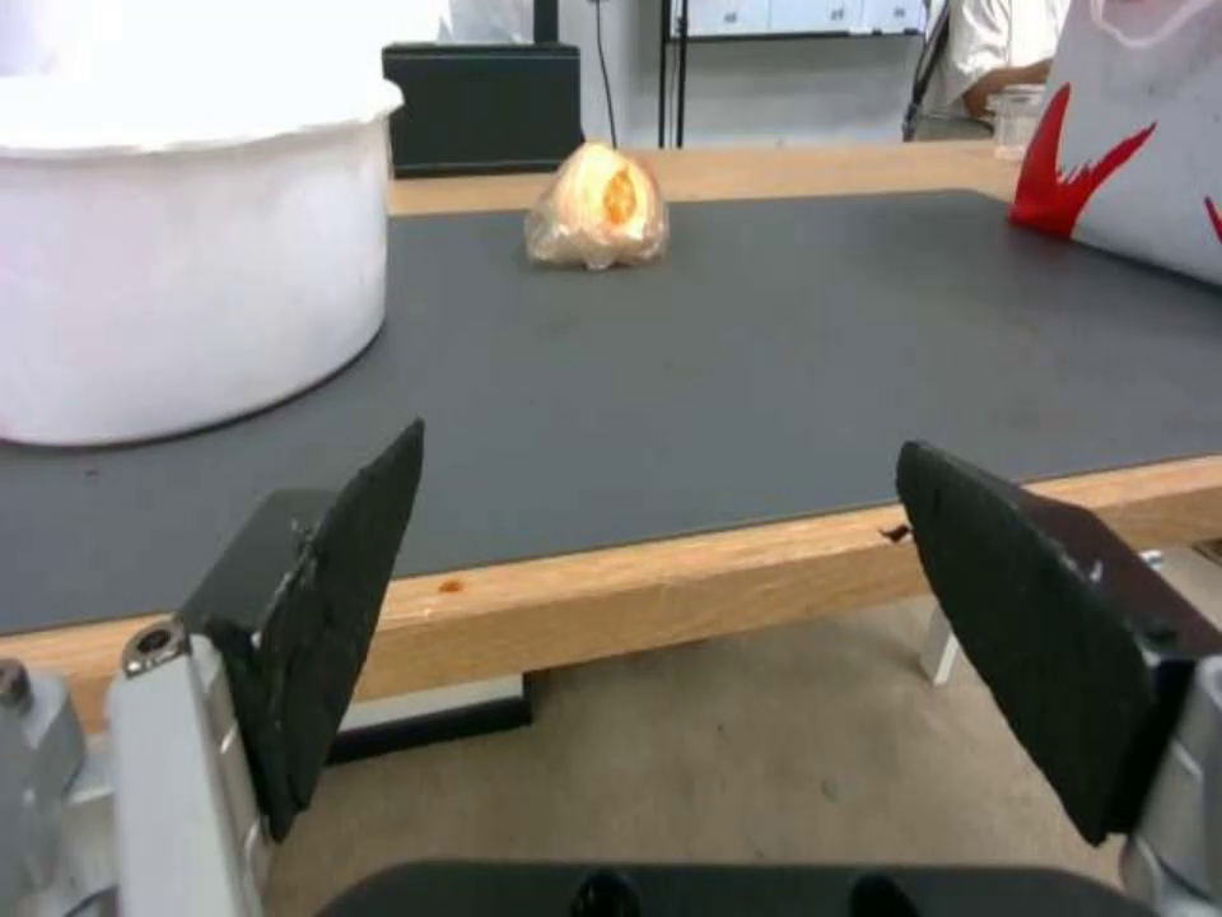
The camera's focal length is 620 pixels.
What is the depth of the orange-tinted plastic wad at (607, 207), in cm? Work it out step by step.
Real span: about 9.1 cm
Edge pixels: (540, 197), (667, 217)
Span in pixels = sqrt((667 - 540)^2 + (217 - 197)^2) = 129 px
Distance from the camera = focal length * real span / span in pixels = 620 * 9.1 / 129 = 43.7 cm
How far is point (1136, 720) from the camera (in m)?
0.074
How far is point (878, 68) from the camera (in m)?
3.089
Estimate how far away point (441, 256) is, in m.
0.464
